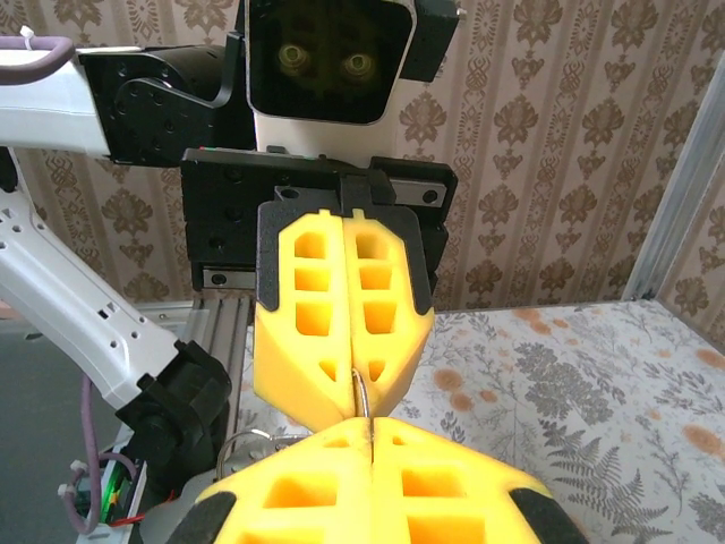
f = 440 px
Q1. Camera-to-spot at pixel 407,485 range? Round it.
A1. The spot at pixel 407,485 appears at a camera distance of 7 cm.

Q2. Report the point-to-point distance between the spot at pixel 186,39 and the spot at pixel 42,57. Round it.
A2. Between the spot at pixel 186,39 and the spot at pixel 42,57, the distance is 34 cm.

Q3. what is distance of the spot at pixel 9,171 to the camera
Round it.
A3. Looking through the camera, the spot at pixel 9,171 is about 34 cm away.

